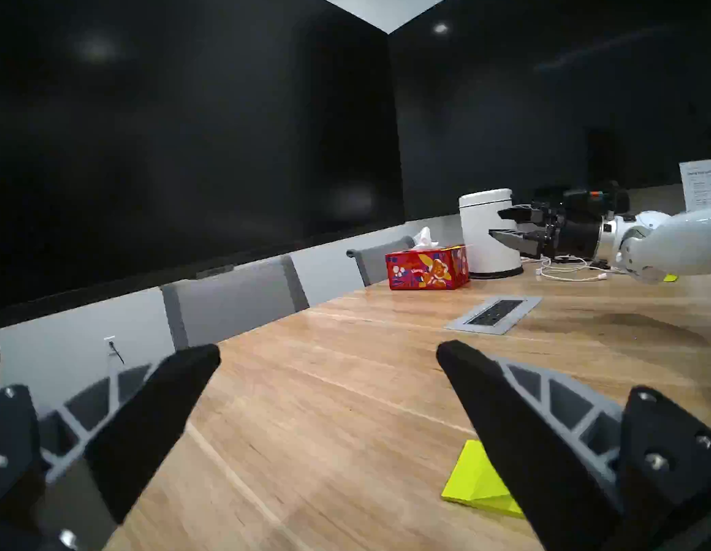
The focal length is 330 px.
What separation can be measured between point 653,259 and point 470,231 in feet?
2.076

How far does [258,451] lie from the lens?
360 mm

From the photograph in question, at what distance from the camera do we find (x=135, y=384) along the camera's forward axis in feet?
0.238

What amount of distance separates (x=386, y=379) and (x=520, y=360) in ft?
0.642

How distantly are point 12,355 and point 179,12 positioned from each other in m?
2.597

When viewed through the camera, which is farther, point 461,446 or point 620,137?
point 620,137

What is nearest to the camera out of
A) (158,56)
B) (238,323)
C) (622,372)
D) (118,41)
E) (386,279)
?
(118,41)

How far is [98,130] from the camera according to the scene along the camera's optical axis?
0.233 meters

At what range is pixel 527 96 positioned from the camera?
1.201 metres

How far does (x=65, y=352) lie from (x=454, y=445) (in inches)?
103.85

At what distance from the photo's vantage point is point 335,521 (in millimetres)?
253

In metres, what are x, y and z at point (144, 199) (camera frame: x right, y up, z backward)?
(-0.191, 0.068, -0.274)

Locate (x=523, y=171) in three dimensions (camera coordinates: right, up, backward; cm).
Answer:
(66.9, 41.0, -127.8)

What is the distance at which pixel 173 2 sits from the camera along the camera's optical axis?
0.869ft

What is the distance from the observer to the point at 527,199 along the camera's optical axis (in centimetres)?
129.1

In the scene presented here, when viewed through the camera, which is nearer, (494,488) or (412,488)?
(494,488)

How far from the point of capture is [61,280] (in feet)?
0.728

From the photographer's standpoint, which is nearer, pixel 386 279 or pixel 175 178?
pixel 175 178

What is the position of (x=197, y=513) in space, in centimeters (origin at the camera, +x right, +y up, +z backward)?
(-14.2, -22.1, -26.9)

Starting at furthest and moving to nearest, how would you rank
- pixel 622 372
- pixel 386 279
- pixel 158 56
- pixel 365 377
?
pixel 386 279 → pixel 365 377 → pixel 622 372 → pixel 158 56

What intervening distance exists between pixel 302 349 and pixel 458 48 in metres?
1.427

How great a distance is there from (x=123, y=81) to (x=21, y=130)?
99 millimetres

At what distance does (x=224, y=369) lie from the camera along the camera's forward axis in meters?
0.625
